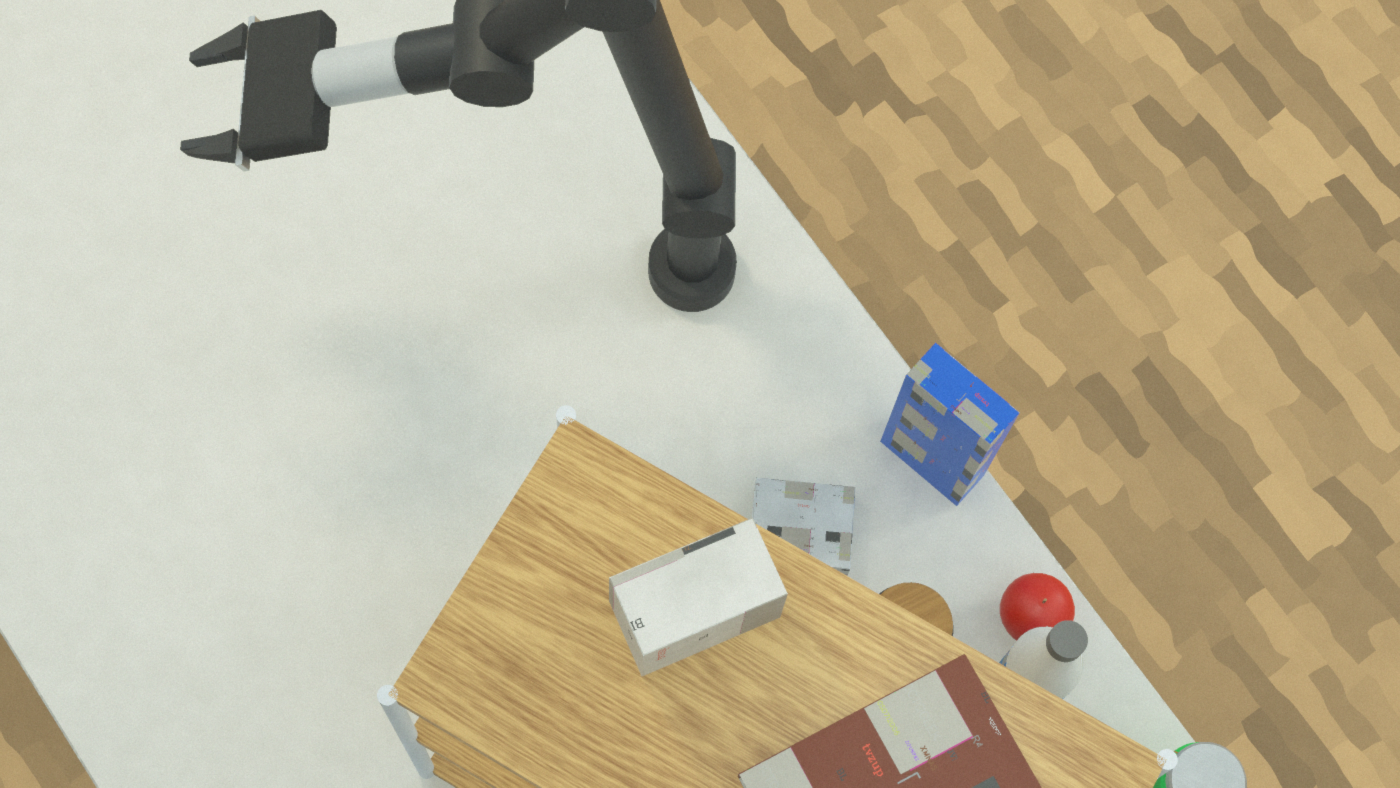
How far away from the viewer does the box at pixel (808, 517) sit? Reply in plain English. That's 1.99 metres.
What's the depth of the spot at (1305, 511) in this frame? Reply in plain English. Roughly 2.70 metres from the viewpoint.
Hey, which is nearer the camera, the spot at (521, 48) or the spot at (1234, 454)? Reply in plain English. That's the spot at (521, 48).
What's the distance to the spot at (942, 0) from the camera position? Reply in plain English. About 2.90 metres from the camera.
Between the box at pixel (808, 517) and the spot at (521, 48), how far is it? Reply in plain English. ~0.56 metres
